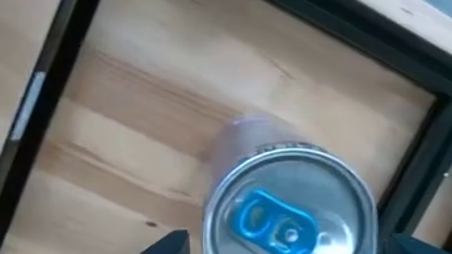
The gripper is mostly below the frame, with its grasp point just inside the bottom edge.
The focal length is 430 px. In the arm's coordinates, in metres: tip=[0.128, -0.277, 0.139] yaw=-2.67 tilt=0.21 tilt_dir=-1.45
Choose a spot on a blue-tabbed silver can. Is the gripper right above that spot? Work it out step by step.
Blue-tabbed silver can: at (290, 231)
Where the gripper would land: (290, 232)
Gap right in the picture ≈ 0.000 m
Gap up in the picture ≈ 0.000 m
Picture right, in the arm's axes = (cos(yaw), sin(yaw)) = (cos(-2.67), sin(-2.67)) = (-0.891, -0.454)
Picture up, in the arm's axes = (-sin(yaw), cos(yaw)) = (0.454, -0.891)
Move = gap right × picture right + gap up × picture up = 0.000 × (-0.891, -0.454) + 0.000 × (0.454, -0.891) = (0.000, 0.000) m
New position = tip + move = (0.128, -0.277) + (0.000, 0.000) = (0.128, -0.277) m
Distance to move = √(0.000² + 0.000²) = 0.000 m
Lined up (within 0.02 m)? 0.000 < 0.02, so yes
